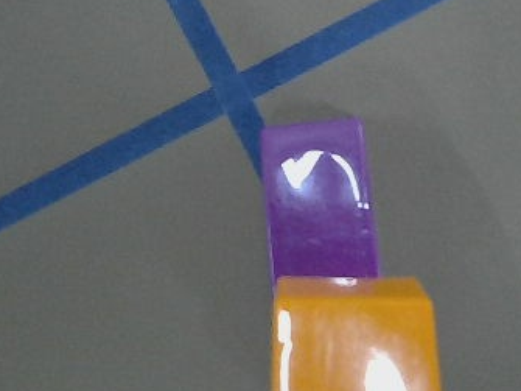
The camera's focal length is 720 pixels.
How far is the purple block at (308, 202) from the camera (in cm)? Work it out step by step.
Real size ≈ 3.0 cm
Edges: (266, 206), (370, 197)
Size in the image = sqrt((370 - 266)^2 + (206 - 197)^2) = 104 px
Depth = focal length * real size / size in the image = 720 * 3.0 / 104 = 20.8 cm
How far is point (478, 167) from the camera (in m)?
0.23
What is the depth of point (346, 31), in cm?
23.4
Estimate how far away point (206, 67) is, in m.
0.24
